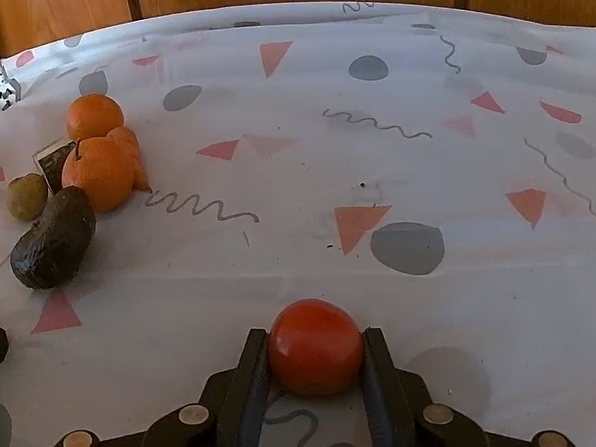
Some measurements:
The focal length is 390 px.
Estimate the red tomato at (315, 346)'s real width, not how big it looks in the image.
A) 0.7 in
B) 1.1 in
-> B
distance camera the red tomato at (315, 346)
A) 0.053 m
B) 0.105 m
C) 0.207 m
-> B
